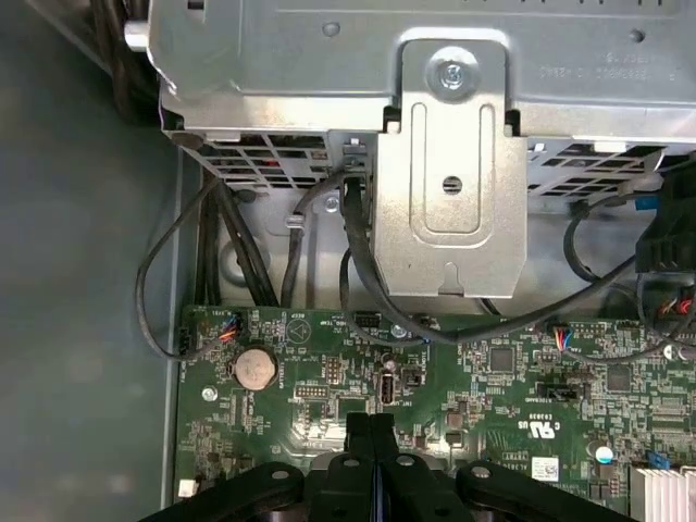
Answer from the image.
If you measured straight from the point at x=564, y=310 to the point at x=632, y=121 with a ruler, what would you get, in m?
0.093 meters

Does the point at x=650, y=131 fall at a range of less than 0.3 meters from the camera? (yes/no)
Yes

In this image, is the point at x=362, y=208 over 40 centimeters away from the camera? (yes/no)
No

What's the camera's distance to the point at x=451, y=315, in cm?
21.8 centimeters

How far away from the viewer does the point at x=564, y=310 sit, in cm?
20.3 centimeters

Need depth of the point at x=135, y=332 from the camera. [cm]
18.0 centimeters

